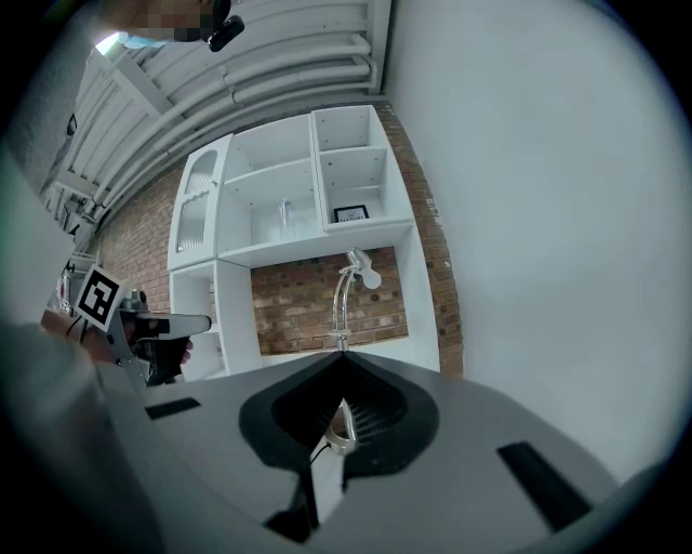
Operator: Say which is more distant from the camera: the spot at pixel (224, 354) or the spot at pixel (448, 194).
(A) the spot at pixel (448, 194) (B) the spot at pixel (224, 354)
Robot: (A)
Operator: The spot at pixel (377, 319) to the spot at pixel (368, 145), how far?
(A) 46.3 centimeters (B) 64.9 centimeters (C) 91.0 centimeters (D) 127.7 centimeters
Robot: (C)
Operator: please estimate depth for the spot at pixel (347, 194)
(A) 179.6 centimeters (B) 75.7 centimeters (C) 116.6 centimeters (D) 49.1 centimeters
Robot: (B)
